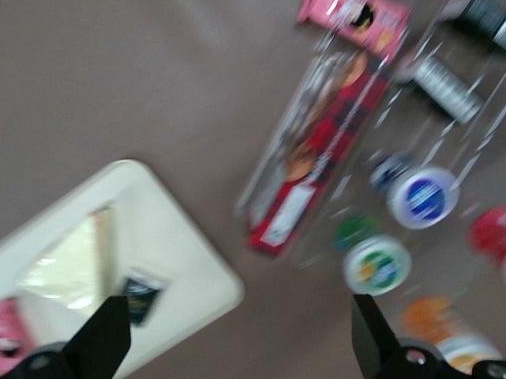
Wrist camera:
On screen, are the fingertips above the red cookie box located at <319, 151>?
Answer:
No
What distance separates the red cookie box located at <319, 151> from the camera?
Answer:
Approx. 39.9 centimeters
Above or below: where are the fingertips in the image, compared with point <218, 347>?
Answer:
Above
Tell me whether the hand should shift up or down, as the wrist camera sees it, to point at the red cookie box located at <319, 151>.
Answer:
Up
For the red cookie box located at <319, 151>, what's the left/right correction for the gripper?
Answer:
Right by 6.1 centimeters
